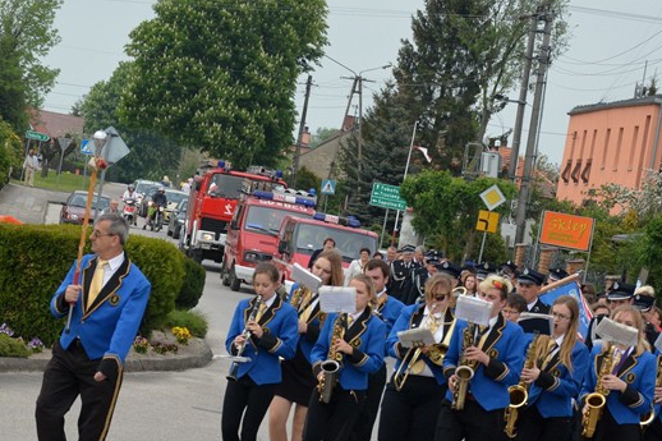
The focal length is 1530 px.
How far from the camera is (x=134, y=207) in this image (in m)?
70.6

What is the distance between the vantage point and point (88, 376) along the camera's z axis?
9603 mm

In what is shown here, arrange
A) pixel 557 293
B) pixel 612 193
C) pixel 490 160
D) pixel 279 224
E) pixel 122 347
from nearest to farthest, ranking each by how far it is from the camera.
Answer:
1. pixel 122 347
2. pixel 557 293
3. pixel 279 224
4. pixel 490 160
5. pixel 612 193

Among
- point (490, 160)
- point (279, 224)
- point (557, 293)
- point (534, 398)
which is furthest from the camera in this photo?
point (490, 160)

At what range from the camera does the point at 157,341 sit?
2069cm

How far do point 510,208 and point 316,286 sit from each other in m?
38.9

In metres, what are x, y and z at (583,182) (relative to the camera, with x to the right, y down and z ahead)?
(13.02, -1.98, 79.52)

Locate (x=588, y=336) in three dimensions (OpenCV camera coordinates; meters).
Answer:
(2.18, 0.99, 13.09)

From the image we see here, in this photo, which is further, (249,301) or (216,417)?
(216,417)

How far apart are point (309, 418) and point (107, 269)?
6.61 ft

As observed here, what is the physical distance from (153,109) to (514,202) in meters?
27.9

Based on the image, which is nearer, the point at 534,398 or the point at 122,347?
the point at 122,347

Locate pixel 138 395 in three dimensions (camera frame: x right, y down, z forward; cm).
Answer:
(-209, 190, 1651)

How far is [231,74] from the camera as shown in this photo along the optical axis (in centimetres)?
7585

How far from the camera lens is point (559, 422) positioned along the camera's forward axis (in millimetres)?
11154

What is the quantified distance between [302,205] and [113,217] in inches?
1251

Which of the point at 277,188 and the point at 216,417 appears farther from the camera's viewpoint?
the point at 277,188

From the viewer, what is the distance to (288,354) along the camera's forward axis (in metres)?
11.1

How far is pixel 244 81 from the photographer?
75820mm

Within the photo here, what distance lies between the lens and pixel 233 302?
35731 millimetres

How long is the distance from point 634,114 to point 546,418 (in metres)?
62.7

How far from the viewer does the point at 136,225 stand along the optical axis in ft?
237

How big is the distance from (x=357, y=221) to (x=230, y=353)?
24.6m
